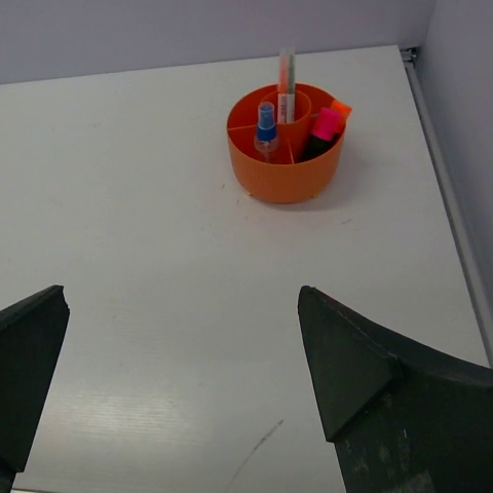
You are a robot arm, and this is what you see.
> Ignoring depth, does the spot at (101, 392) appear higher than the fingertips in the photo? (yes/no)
No
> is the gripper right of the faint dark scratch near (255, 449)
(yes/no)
No
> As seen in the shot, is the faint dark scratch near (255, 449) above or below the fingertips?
Below
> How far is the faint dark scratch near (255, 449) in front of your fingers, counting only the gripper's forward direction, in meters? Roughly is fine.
0.02 m
